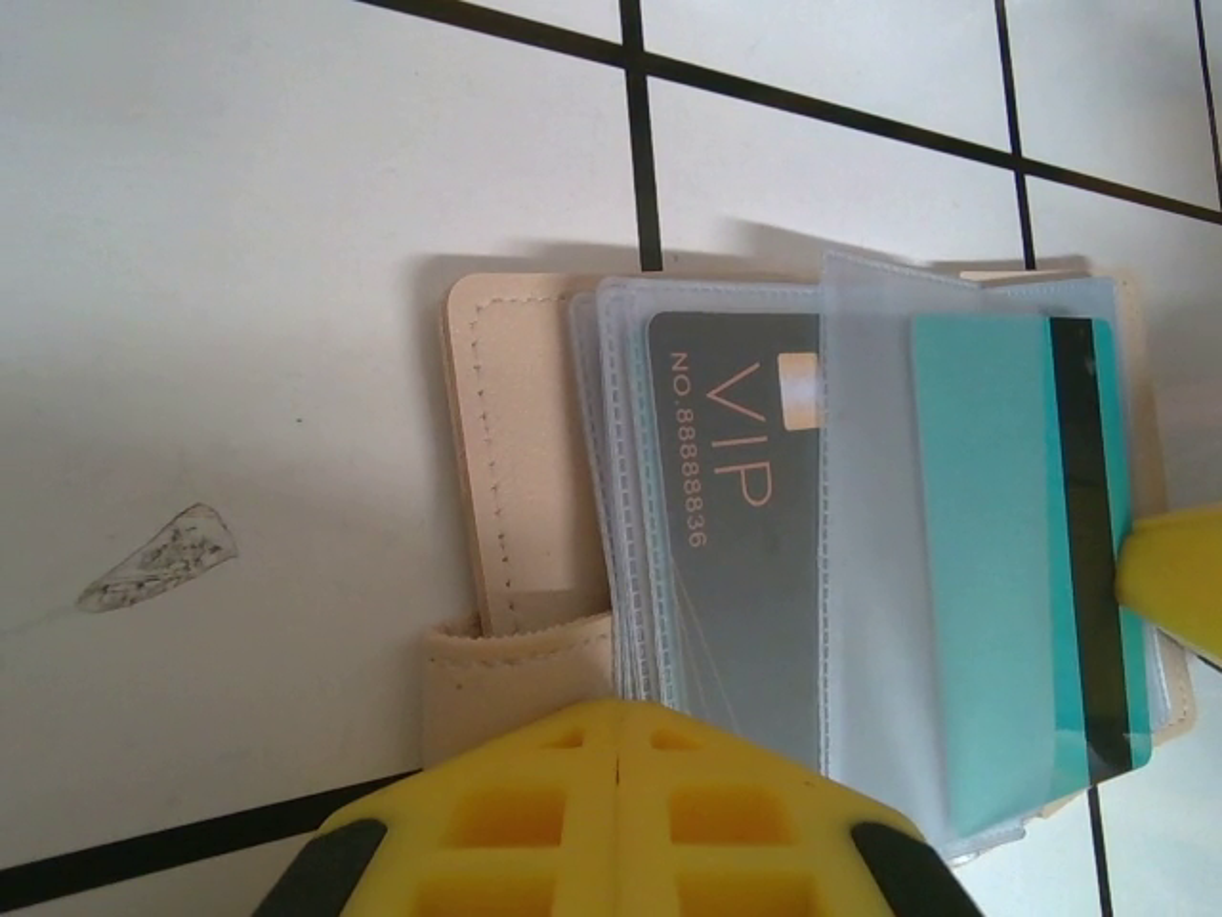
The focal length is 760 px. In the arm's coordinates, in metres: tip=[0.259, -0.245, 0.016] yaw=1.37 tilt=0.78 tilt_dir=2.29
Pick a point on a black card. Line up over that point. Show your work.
Black card: pixel (736, 373)
Where the gripper would land: (585, 725)
Offset right in the image ≈ 0.015 m
Offset up in the image ≈ 0.047 m
Image right, in the arm's axes = (cos(yaw), sin(yaw)) = (cos(1.37), sin(1.37)) = (0.199, 0.980)
Image up, in the arm's axes = (-sin(yaw), cos(yaw)) = (-0.980, 0.199)
Move = offset right × image right + offset up × image up = 0.015 × (0.199, 0.980) + 0.047 × (-0.980, 0.199) = (-0.043, 0.024) m
Target = tip + move = (0.259, -0.245) + (-0.043, 0.024) = (0.216, -0.221) m
Length of the move = √((-0.043)² + 0.024²) = 0.049 m
Lined up before moving (within 0.02 m)? 0.049 ≥ 0.02, so no
